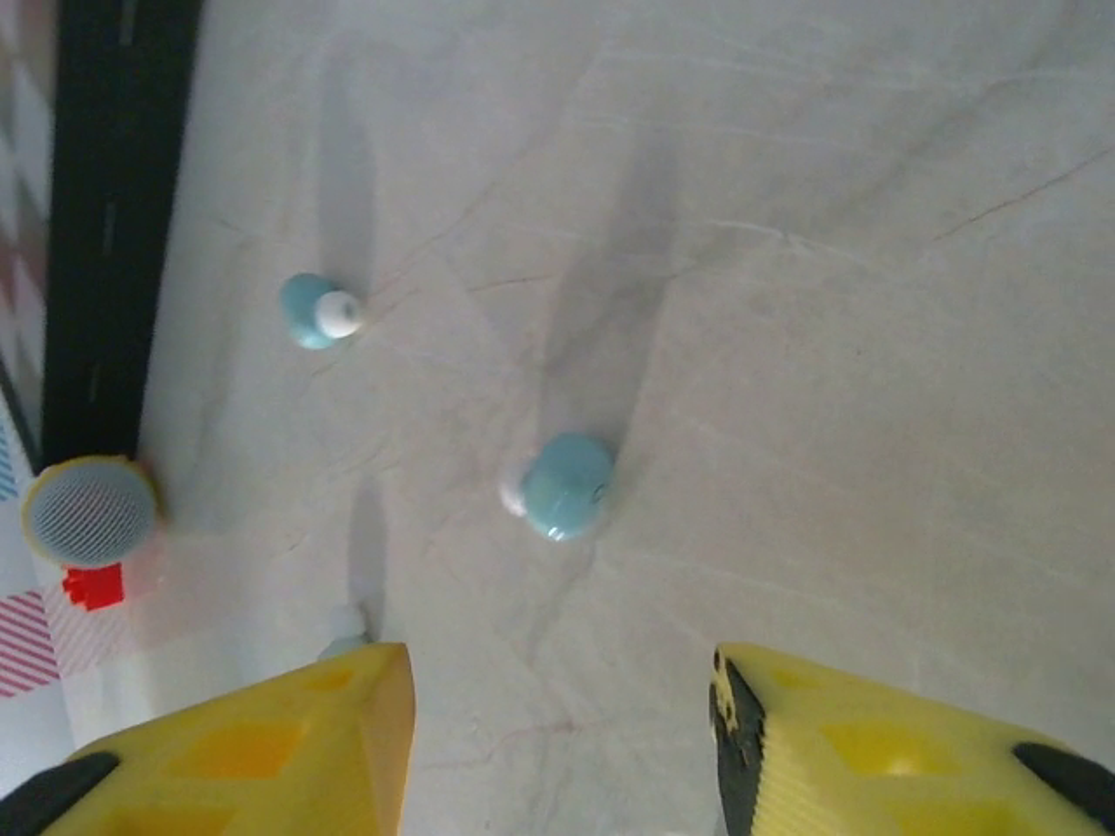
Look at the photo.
Q: How wide is the bluish earbud near 561,486 from the gripper's point of view in meters?
A: about 0.016 m
Q: Find the depth of the table near 906,262. Answer in meters.
A: about 0.095 m
Q: Depth to the bluish earbud near 561,486, please. Answer in meters.
A: about 0.129 m
